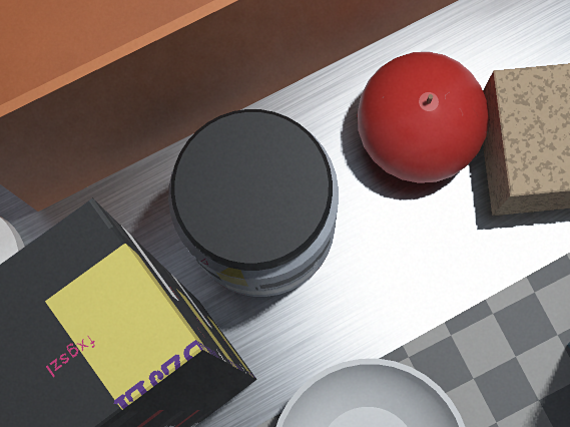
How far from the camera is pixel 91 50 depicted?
0.675m

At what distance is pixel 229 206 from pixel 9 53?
0.681ft

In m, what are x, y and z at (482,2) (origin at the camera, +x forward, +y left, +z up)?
(0.678, -0.117, 0.125)

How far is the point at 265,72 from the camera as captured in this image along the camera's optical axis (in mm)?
625

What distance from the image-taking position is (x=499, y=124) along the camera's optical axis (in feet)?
1.986

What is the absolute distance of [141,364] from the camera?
323 millimetres

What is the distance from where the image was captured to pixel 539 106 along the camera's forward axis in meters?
0.602

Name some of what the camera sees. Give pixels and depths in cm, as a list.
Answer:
- jar (254, 201): 54.5 cm
- box (553, 137): 60.0 cm

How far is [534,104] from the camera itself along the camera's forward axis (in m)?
0.603

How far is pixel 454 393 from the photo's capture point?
641 millimetres

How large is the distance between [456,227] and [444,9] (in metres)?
0.130

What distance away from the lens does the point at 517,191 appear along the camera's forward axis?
0.595m

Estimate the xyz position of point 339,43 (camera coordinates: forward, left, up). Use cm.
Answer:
(64.1, -3.0, 9.5)
